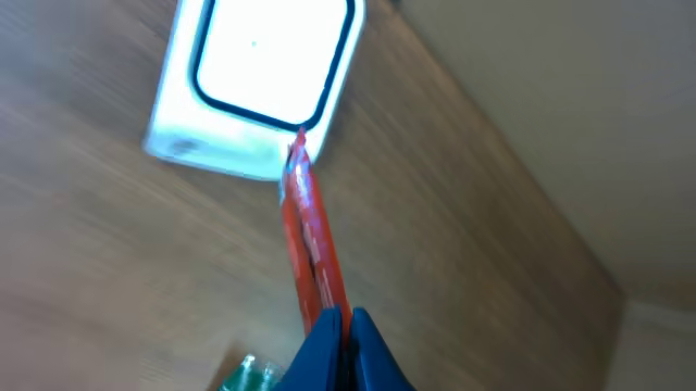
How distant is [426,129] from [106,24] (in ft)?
0.865

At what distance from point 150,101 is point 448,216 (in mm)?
284

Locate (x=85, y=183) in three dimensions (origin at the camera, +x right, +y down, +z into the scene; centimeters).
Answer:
(-14.4, -0.6, 19.3)

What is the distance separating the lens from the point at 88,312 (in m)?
0.195

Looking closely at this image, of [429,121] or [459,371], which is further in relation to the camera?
[459,371]

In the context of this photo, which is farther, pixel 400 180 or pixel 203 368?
pixel 400 180

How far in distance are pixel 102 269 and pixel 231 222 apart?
7.7cm

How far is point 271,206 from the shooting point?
10.06 inches

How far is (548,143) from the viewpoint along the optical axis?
0.387 metres

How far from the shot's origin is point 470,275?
38.8cm

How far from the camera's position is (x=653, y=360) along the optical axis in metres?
0.559

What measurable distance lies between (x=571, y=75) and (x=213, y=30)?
0.292 meters

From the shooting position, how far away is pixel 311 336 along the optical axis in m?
0.075

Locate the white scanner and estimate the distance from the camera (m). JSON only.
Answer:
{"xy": [262, 75], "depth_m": 0.176}

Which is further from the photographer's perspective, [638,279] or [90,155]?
[638,279]

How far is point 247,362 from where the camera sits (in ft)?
0.808

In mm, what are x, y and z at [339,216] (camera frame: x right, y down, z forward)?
(-4, 18, 290)

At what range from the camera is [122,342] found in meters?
0.204
